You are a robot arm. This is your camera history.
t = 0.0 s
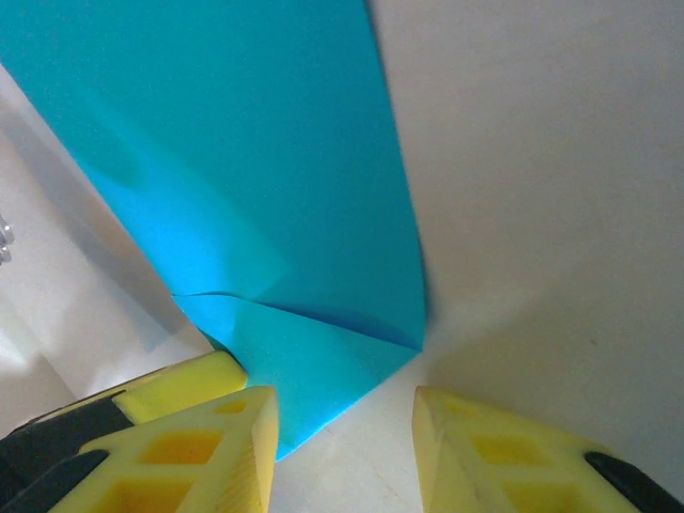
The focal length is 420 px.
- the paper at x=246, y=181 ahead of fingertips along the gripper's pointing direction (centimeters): 2.3
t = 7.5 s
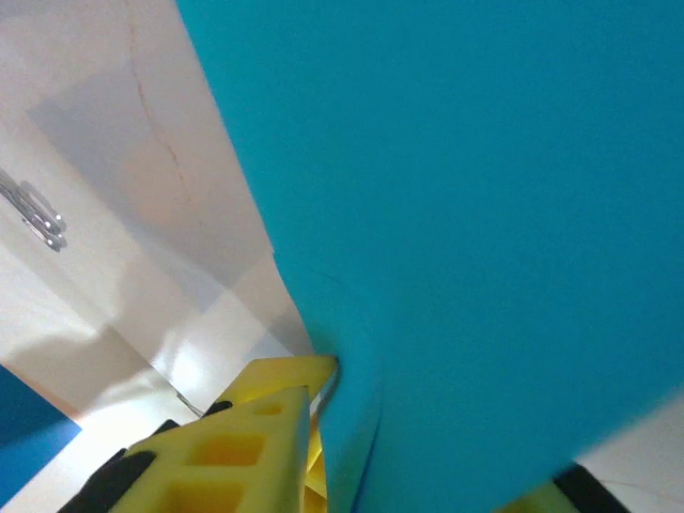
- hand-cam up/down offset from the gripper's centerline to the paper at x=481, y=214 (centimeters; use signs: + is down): -4.9
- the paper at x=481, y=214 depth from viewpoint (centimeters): 6.6
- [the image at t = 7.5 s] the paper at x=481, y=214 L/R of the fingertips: right
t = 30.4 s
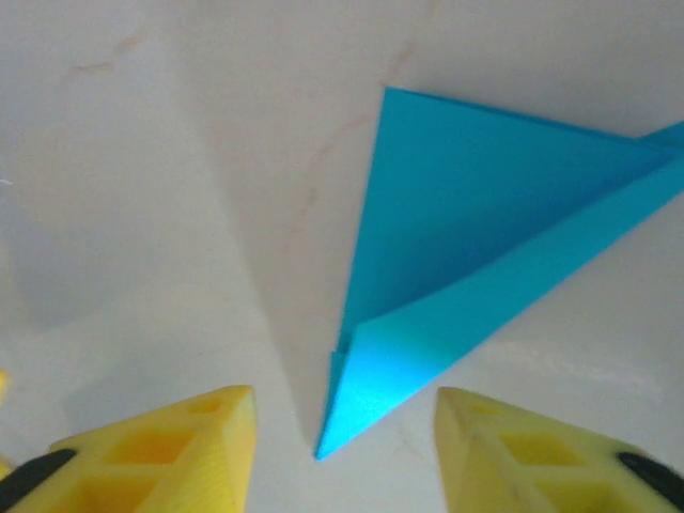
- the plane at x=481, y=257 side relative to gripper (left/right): right
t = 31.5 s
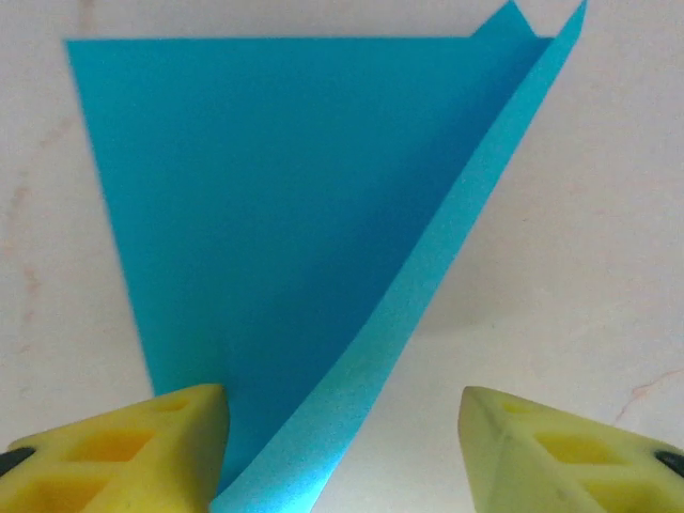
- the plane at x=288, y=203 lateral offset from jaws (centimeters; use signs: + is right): -1.3
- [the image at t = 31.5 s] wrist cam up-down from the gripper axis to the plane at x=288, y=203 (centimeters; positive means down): -4.1
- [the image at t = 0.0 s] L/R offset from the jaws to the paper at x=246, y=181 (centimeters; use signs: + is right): -2.3
